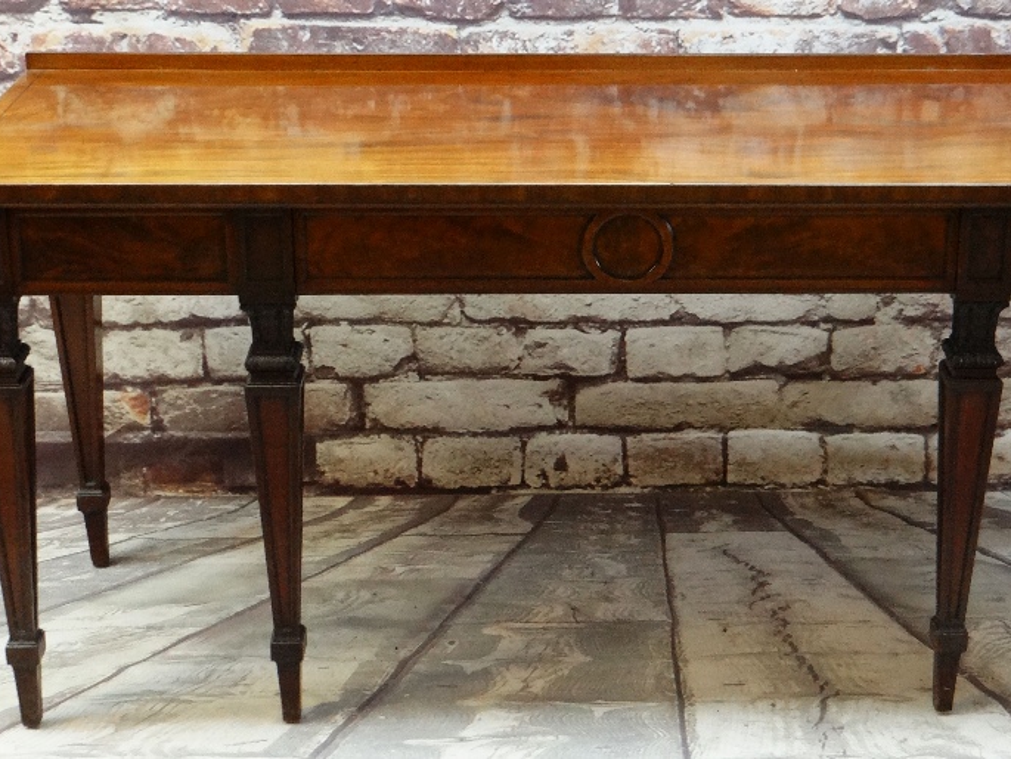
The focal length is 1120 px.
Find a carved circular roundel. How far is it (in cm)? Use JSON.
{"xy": [628, 247], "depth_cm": 167.3}
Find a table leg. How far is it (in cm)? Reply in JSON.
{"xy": [11, 483], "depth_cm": 171.9}
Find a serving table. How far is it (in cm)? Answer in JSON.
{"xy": [616, 220], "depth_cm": 166.6}
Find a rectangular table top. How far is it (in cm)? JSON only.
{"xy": [617, 136], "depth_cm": 175.2}
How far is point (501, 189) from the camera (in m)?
1.61
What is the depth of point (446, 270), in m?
1.68
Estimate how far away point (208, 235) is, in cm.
164.9
